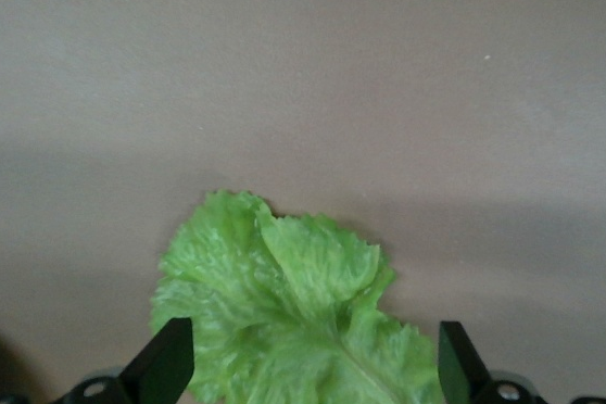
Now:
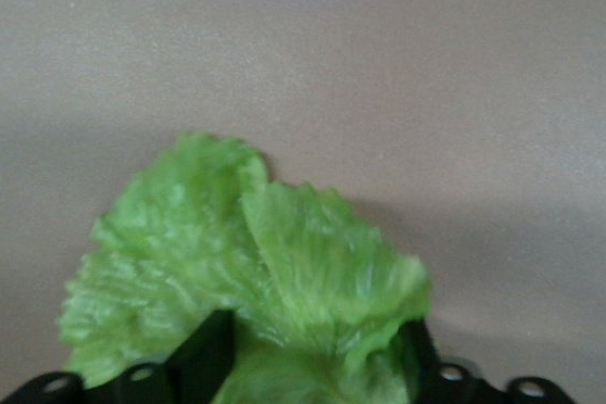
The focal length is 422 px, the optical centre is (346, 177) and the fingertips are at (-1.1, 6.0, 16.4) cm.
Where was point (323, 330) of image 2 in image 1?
[328, 310]
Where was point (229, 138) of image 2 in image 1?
[243, 191]
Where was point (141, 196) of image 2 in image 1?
[189, 239]
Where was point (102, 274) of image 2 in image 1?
[170, 293]
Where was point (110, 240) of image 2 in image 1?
[172, 270]
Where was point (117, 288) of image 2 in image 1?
[180, 303]
